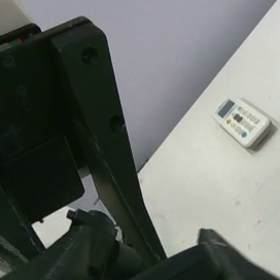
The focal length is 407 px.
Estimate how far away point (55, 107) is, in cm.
19.2
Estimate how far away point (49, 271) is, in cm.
9.9
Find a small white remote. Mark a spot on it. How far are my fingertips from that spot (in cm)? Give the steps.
Where the fingertips would meet: pixel (142, 238), depth ~ 14.9 cm
Small white remote: pixel (245, 121), depth ~ 57.8 cm
Forward = object depth - fingertip depth = 57.8 - 14.9 = 42.9 cm
Right of the fingertips ~ 13.9 cm
Down from the fingertips ~ -11.1 cm
Total distance = sqrt(forward**2 + right**2 + down**2) = sqrt(42.9**2 + 13.9**2 + (-11.1)**2) = 46.4 cm
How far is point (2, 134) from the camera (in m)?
0.185
